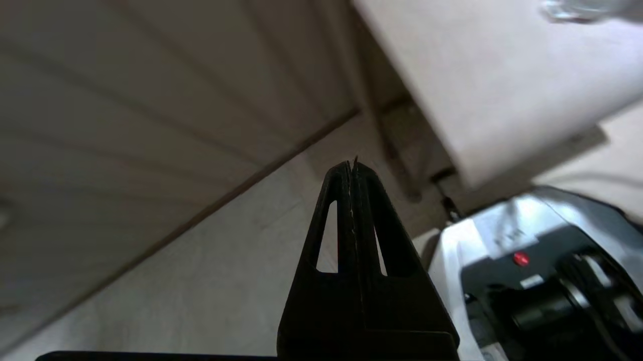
Looking at this photo, what's the depth of the point at (590, 231) (meters)? Round it.
0.6m.

How far away does the point at (252, 207) sit from the point where this was shot (meters)? Round it.
1.3m.

How much further from the lens than the point at (606, 241) is the point at (167, 297) (meters)? Round it.
0.7m.

